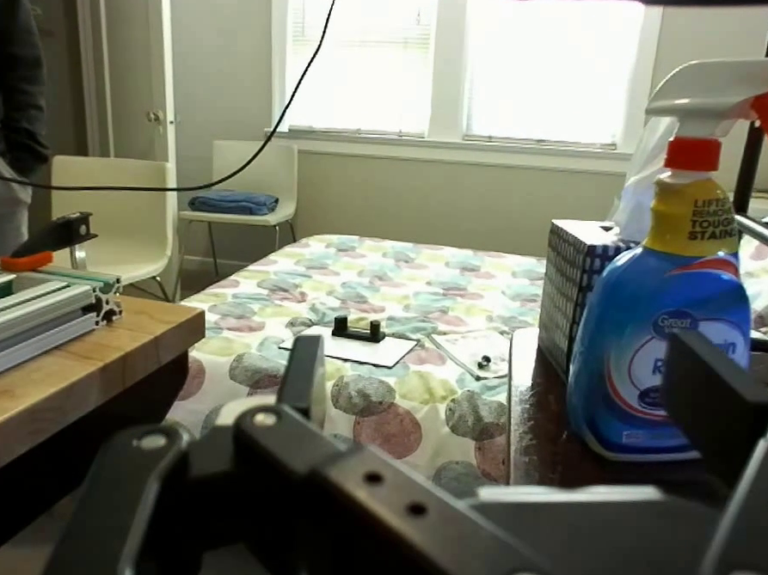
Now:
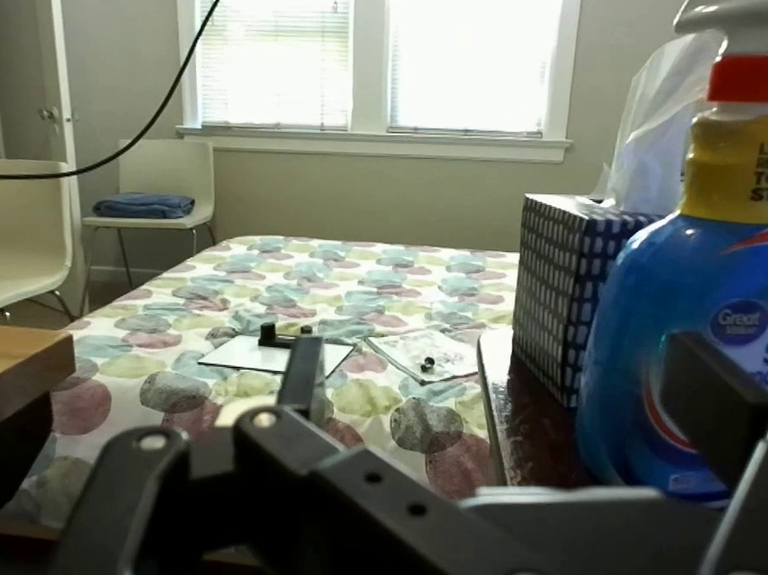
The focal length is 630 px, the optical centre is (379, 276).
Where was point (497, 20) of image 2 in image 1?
[577, 33]
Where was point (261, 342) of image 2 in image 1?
[334, 333]
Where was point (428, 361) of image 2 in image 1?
[485, 359]
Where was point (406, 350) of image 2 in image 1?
[465, 348]
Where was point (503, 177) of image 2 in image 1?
[574, 186]
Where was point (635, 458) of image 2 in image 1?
[600, 420]
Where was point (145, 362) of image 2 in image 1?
[234, 343]
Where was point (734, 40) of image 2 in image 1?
[683, 126]
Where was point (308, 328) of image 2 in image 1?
[377, 323]
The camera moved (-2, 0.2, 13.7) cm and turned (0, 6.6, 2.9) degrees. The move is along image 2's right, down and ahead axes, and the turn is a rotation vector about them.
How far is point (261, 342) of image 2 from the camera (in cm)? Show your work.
In image 1: (334, 333)
Lens distortion: small
Without the rotation = (334, 333) rotated by (0, -6.6, -2.9) degrees = (263, 338)
Disparity in y = 338 - 342 = -4 px, too small to triangulate
Estimated depth ≈ 145.9 cm
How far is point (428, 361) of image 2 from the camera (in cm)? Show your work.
In image 1: (485, 359)
Lens distortion: small
Without the rotation = (485, 359) rotated by (0, -6.6, -2.9) degrees = (415, 354)
Disparity in x = 415 - 428 = -13 px
Pixels from centre = 415 - 379 = 36 px
Depth = (focal length · move right - pixels from centre · move ahead) / disparity = (630 · (-2) - 36 · 13.7) / (-13) = (-1260 - 493.2) / (-13) = -1753.2 / (-13) = 134.9 cm
